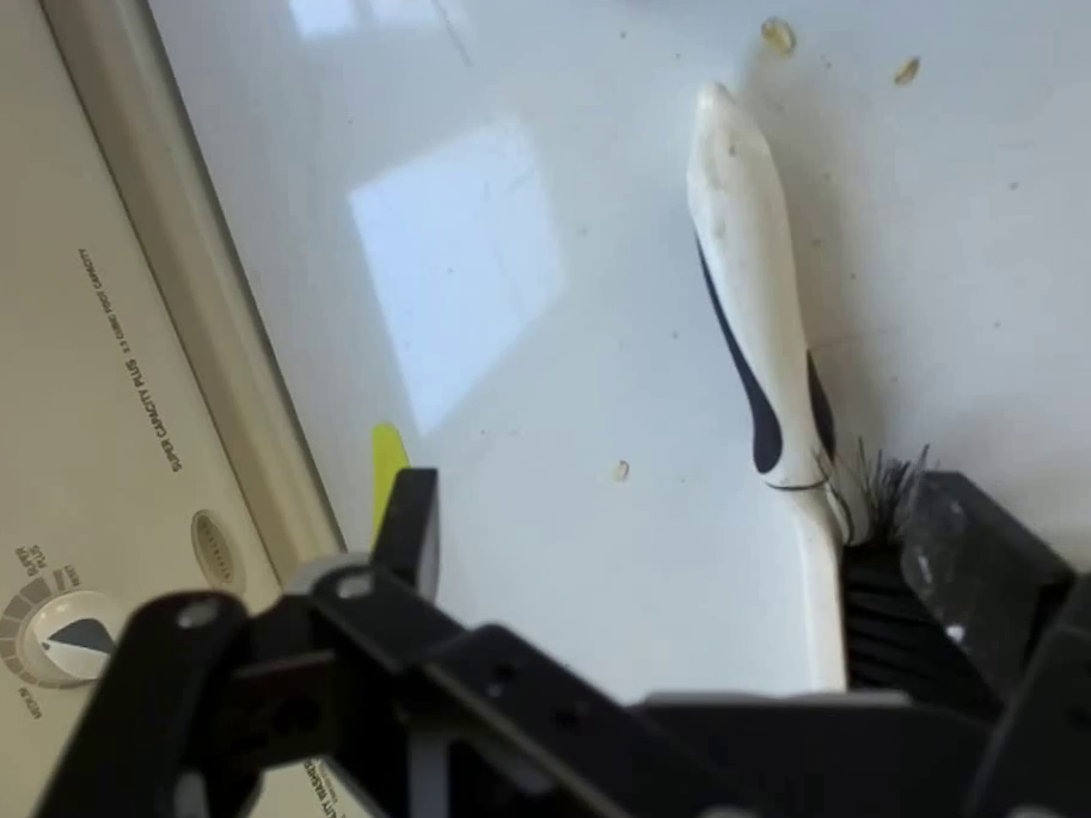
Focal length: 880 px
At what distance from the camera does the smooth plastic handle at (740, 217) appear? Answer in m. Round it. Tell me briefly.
The z-distance from the camera to the smooth plastic handle at (740, 217) is 0.24 m.
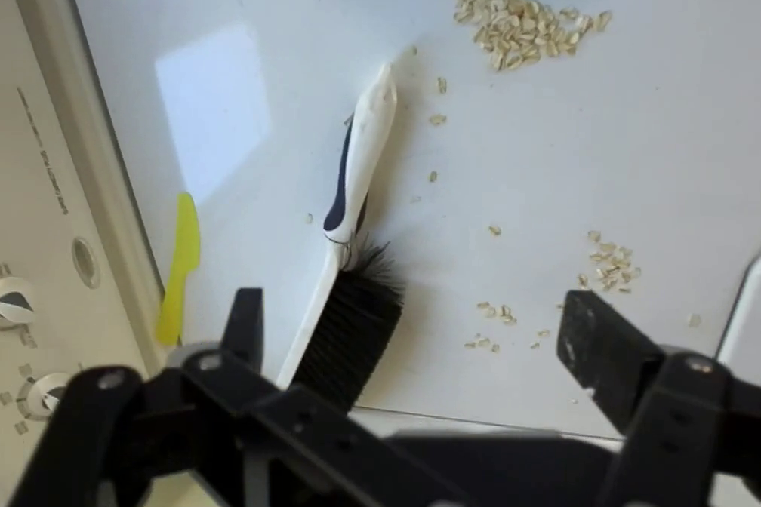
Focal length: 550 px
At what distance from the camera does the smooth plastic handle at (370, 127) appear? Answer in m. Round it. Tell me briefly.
The z-distance from the camera to the smooth plastic handle at (370, 127) is 0.33 m.
